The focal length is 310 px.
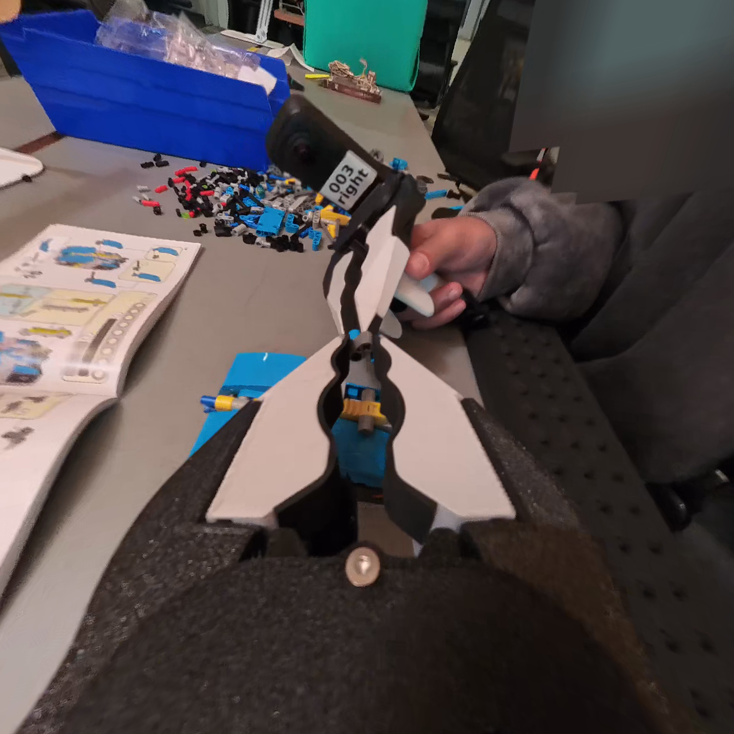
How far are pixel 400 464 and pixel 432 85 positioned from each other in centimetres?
362.7

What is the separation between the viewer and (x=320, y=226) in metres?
0.389

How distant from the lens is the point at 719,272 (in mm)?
199

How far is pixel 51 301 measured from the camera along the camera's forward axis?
0.716 ft

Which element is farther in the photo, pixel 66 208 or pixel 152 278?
pixel 66 208

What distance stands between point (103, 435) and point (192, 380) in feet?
0.188

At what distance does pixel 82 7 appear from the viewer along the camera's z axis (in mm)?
1064

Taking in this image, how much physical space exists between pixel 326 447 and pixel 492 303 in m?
0.298

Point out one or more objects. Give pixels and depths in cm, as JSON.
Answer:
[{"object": "bin", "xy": [151, 107], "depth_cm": 38.4}, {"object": "table", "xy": [238, 286], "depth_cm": 28.8}]

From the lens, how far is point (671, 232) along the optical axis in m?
0.235

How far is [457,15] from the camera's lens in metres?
2.357

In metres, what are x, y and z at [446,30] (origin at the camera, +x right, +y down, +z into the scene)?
(0.627, -2.662, 2.433)

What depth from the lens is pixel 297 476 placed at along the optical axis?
0.232 ft

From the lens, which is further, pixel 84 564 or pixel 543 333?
pixel 543 333

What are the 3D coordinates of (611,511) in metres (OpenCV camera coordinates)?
(0.154, 0.091, 0.193)

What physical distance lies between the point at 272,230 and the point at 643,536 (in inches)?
16.03

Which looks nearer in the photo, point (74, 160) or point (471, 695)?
point (471, 695)

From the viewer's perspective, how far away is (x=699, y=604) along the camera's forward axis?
16.8 cm
